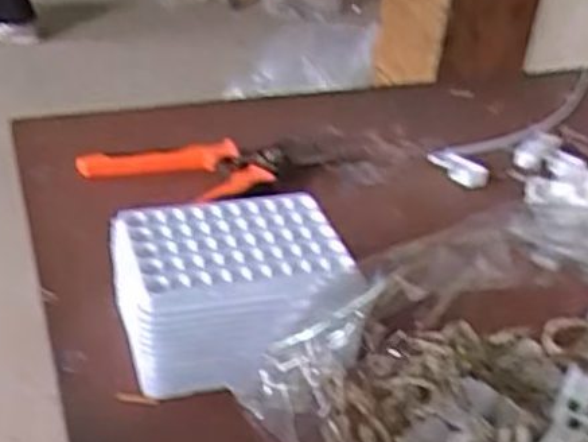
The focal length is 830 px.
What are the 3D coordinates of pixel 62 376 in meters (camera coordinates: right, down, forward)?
(-0.137, 0.092, 0.479)

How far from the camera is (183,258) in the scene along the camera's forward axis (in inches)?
18.57

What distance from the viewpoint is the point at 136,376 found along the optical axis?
46.0 centimetres

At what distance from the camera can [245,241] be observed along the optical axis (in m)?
0.49

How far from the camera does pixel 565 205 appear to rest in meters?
0.64

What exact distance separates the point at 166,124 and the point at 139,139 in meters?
0.05

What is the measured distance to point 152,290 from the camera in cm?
44.4

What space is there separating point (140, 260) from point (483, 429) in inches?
7.97

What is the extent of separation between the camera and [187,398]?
468 millimetres

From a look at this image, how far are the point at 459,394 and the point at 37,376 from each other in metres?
1.14

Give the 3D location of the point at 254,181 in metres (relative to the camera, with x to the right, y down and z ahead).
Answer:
(-0.032, -0.030, 0.660)

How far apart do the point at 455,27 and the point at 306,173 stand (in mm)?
863

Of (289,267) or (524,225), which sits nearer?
(289,267)

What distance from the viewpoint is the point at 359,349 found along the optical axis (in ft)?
1.59

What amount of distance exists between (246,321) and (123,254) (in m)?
0.09

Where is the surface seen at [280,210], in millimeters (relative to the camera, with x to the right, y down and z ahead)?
(-9, -6, 520)

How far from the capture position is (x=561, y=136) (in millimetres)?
807

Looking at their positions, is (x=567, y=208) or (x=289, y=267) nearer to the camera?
(x=289, y=267)

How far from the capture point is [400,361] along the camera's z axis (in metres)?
0.45

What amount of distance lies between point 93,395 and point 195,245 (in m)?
0.10
